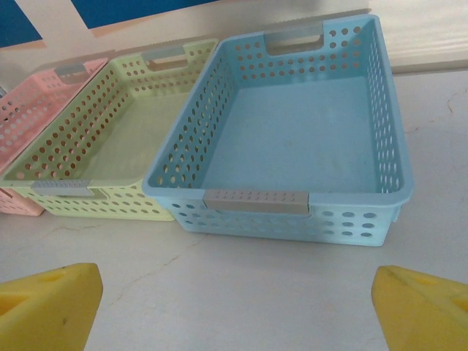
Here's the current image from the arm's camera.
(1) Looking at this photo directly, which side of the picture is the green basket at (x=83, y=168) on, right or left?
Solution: left
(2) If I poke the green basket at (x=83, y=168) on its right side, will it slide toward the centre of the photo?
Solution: no
